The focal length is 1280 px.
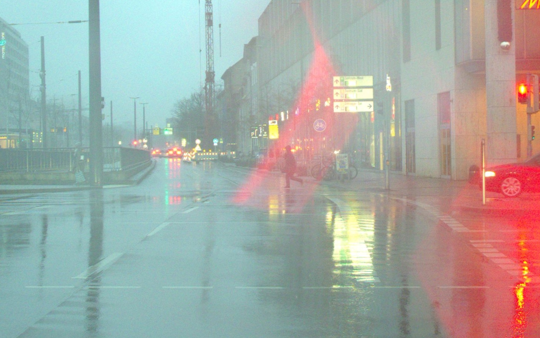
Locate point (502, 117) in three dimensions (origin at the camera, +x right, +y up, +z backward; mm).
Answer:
(8182, 1800, -45319)

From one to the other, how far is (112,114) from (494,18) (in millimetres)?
13939

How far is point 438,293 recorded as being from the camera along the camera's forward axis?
56383 mm

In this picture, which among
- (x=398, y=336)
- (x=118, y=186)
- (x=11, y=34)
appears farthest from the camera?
(x=398, y=336)

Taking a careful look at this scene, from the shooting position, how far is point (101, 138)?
45.7 metres

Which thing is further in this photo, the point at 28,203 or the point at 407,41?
the point at 407,41

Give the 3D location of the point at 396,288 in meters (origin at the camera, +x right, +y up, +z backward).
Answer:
(5.59, -5.21, -56.66)

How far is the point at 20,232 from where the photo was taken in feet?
129

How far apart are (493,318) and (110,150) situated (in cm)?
1478

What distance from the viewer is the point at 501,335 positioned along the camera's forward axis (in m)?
45.7

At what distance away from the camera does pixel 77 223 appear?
39.7 m

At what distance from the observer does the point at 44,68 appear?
3941 centimetres

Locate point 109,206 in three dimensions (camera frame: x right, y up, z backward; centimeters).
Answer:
(-570, -133, -4547)

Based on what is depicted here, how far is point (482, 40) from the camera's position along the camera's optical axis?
48.4 meters

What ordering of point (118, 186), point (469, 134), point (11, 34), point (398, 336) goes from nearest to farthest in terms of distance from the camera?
point (11, 34)
point (118, 186)
point (469, 134)
point (398, 336)

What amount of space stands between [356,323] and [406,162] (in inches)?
291

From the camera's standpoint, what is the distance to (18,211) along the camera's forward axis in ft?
129

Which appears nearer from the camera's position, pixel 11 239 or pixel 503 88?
pixel 11 239

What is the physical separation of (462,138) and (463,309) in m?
8.76

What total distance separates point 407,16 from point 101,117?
16.9 meters

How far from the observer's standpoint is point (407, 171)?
5681cm

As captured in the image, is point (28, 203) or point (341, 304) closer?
point (28, 203)

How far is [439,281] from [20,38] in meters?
24.5
